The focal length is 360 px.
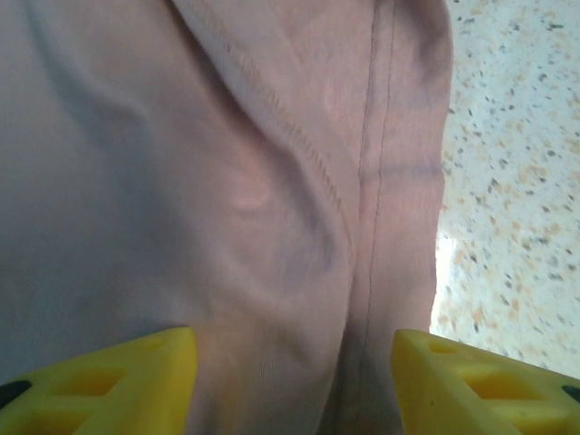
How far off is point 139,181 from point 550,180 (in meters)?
0.132

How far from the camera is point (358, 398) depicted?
0.330ft

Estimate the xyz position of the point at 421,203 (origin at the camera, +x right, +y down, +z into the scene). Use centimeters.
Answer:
(4.1, -0.4, 11.2)

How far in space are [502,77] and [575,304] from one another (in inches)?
3.09

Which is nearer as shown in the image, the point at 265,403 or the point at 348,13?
the point at 265,403

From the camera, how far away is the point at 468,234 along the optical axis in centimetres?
11.2

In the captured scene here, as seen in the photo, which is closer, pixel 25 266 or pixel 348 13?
pixel 25 266

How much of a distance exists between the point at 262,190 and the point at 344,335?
49mm

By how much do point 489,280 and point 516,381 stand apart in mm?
49

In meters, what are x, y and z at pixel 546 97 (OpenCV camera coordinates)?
(0.089, -0.041, 0.122)

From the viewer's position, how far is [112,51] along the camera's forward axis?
11.2 cm

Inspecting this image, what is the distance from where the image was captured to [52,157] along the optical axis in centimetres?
10.5

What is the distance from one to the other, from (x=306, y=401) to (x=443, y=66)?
11.5 centimetres

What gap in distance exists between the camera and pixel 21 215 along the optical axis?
10.2 centimetres

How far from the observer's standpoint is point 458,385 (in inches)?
2.51

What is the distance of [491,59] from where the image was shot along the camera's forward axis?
0.403 ft

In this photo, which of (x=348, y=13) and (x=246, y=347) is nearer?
(x=246, y=347)

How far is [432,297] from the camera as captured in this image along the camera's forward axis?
0.108 metres

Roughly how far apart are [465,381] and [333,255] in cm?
4.6

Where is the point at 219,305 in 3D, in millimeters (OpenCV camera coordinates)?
(-20, 24, 99)

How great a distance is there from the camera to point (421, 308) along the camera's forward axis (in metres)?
0.107
